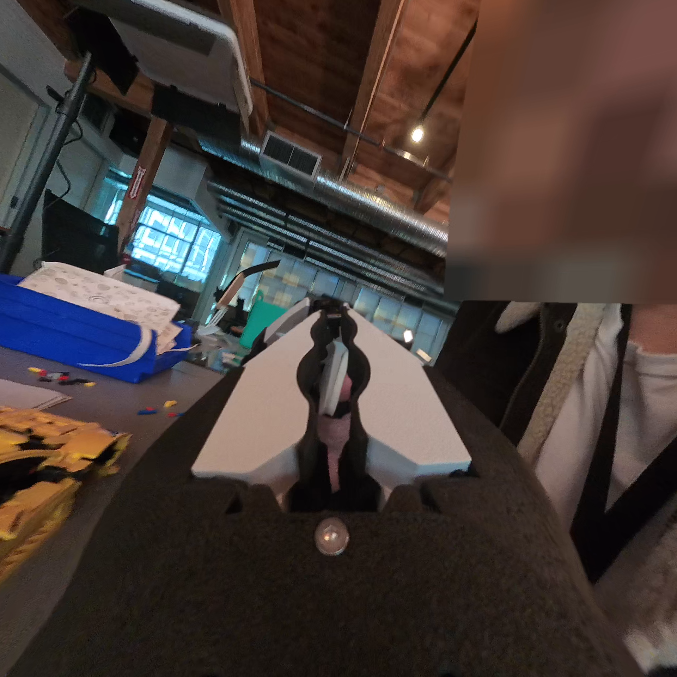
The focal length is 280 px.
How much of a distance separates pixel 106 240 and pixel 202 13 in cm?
122.5

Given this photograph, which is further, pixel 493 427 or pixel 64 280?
pixel 64 280

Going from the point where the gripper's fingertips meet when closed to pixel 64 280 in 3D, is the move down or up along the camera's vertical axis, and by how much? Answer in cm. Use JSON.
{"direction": "up", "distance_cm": 9.7}

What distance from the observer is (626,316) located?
0.24 metres

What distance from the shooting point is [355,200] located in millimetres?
3627

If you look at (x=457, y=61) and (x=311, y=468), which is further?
(x=457, y=61)

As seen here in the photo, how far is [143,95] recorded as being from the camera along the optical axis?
371.5 cm

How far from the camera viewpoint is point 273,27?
2.67 meters

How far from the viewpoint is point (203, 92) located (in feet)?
2.31

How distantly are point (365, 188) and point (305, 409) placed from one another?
4.06 meters

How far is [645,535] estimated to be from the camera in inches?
6.82

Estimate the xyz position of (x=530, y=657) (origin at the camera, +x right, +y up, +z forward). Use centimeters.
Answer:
(2.6, -4.3, 3.8)

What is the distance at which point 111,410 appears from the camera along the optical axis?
0.38 metres

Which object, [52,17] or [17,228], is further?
[52,17]

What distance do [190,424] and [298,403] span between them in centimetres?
2.9

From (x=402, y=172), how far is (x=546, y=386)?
4485 mm

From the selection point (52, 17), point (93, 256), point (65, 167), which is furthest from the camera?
point (65, 167)

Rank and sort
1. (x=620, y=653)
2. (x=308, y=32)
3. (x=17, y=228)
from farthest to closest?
(x=308, y=32)
(x=17, y=228)
(x=620, y=653)

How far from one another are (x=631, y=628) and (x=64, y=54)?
6.15m

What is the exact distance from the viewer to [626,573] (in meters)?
0.17

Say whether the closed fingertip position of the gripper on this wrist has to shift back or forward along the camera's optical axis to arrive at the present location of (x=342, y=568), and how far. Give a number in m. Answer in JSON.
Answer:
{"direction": "back", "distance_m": 0.107}

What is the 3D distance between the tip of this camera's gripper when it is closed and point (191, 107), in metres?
0.91

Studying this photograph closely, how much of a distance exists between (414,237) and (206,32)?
12.126 feet

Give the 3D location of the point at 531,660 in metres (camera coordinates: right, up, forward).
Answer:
(0.026, -0.043, 0.038)

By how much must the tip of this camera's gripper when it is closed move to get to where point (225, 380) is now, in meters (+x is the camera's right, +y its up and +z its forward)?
(-0.035, -0.028, -0.064)

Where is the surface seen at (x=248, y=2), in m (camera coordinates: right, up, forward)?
(-0.766, 2.869, 2.424)

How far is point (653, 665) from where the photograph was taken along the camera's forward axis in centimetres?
14.6
